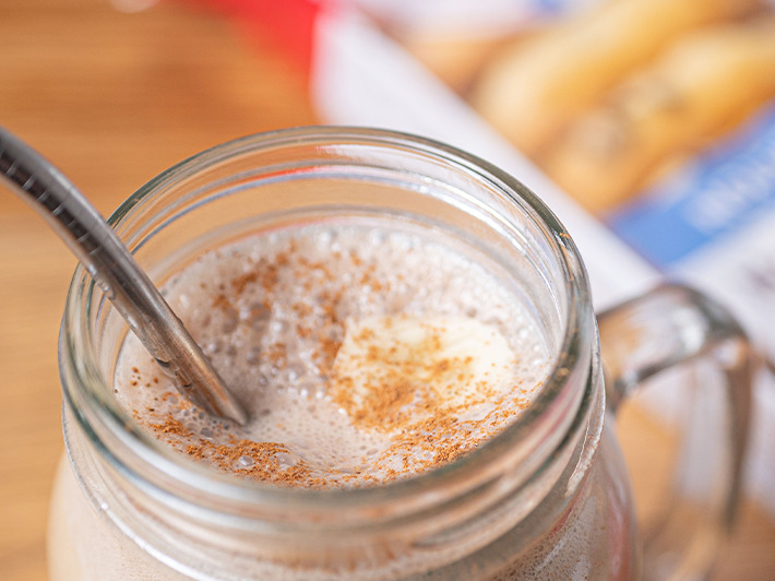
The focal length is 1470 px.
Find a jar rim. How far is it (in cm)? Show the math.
Location: (261, 493)
Edges: (64, 388), (588, 300)
Apparent size = sqrt((588 - 64)^2 + (388 - 300)^2) = 531 px
Actual size ≈ 6.3 cm
Distance from the camera = focal length * actual size / apparent size = 1470 * 6.3 / 531 = 17.4 cm
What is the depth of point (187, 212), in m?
0.21
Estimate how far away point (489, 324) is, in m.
0.21
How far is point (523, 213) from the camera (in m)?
0.20
